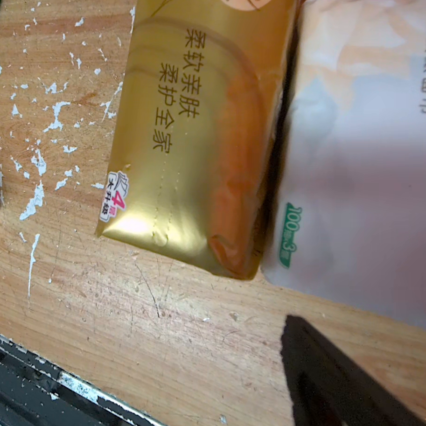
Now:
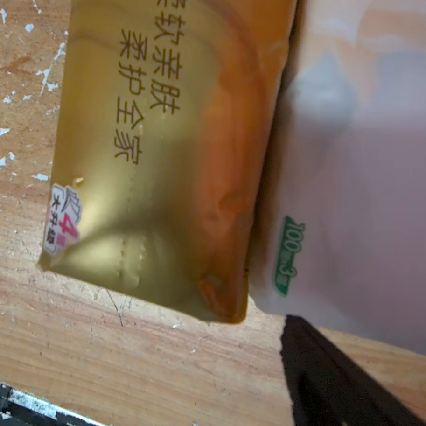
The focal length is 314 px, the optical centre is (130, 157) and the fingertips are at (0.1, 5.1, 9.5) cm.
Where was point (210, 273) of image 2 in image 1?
[221, 234]
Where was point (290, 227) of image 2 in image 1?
[290, 211]
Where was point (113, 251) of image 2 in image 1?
[149, 218]
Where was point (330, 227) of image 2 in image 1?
[322, 212]
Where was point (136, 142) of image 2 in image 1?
[168, 138]
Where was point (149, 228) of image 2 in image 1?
[175, 199]
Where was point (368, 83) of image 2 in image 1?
[347, 98]
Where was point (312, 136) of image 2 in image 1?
[305, 139]
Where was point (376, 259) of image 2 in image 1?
[361, 238]
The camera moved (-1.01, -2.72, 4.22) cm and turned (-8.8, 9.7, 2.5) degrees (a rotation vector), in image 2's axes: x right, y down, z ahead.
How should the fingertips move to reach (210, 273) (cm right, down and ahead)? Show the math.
In image 1: (221, 234)
Lens distortion: small
Without the rotation = (221, 234) rotated by (8.8, -9.7, -2.5) degrees = (166, 180)
Disparity in y = 180 - 273 = -93 px
Pixels from centre = 180 - 157 = 23 px
Depth = (focal length · move down - pixels from centre · move ahead) / disparity = (314 · (-2.72) - 23 · 4.22) / (-93) = (-854.08 - 97.06) / (-93) = -951.14 / (-93) = 10.2 cm
Right of the camera ≈ 2.6 cm
Down from the camera ≈ 3.5 cm
Offset = (right, down, depth) - fingertips = (2.6, 3.5, 10.2) - (0.1, 5.1, 9.5) = (2.5, -1.6, 0.7) cm
Would the fingertips close on that exact spot? maybe
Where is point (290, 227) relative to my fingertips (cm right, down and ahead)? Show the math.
In image 1: (290, 211)
Lens distortion: small
Without the rotation = (290, 211) rotated by (8.8, -9.7, -2.5) degrees = (227, 155)
Disparity in y = 155 - 227 = -72 px
Pixels from centre = 155 - 157 = -2 px
Depth = (focal length · move down - pixels from centre · move ahead) / disparity = (314 · (-2.72) - (-2) · 4.22) / (-72) = (-854.08 - (-8.44)) / (-72) = -845.64 / (-72) = 11.7 cm
Right of the camera = (x - centre x) · depth / focal length = (290 - 130) · 11.7 / 314 = 6.0 cm
Down from the camera = (y - centre y) · depth / focal length = (227 - 157) · 11.7 / 314 = 2.6 cm
Offset = (right, down, depth) - fingertips = (6.0, 2.6, 11.7) - (0.1, 5.1, 9.5) = (5.9, -2.5, 2.2) cm
Would the fingertips close on that exact spot? no
